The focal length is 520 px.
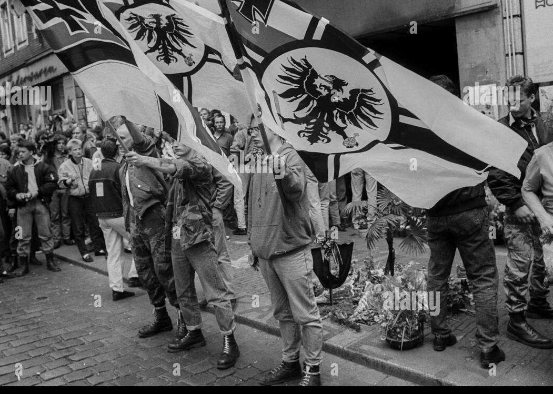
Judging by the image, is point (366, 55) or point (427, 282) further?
point (427, 282)

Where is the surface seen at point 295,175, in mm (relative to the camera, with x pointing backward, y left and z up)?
(-3772, -139, 156)

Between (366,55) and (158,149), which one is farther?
(158,149)

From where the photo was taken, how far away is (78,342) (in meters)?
5.48

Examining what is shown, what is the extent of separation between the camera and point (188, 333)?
16.9 ft

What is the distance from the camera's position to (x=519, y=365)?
13.6 feet

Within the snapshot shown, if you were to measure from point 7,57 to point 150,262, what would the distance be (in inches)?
1014

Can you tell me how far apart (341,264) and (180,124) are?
2.42 m

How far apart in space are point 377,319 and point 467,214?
5.18 ft

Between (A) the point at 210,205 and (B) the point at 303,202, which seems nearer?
(B) the point at 303,202

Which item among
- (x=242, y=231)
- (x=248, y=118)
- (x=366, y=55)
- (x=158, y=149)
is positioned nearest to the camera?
(x=366, y=55)

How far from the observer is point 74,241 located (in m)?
11.3

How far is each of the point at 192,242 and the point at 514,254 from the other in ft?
9.15

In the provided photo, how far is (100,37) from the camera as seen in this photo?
4.26 m

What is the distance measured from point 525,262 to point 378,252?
350cm

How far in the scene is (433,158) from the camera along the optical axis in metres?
3.27

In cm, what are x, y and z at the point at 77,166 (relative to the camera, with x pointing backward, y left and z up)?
(-985, 381, 58)

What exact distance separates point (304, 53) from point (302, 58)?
0.04 meters

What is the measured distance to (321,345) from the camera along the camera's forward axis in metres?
4.13

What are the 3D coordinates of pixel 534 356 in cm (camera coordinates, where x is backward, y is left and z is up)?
(-431, -207, -128)

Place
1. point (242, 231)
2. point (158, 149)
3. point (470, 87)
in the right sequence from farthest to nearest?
point (242, 231)
point (470, 87)
point (158, 149)

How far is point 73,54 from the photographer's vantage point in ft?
14.1

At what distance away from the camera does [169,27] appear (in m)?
4.04
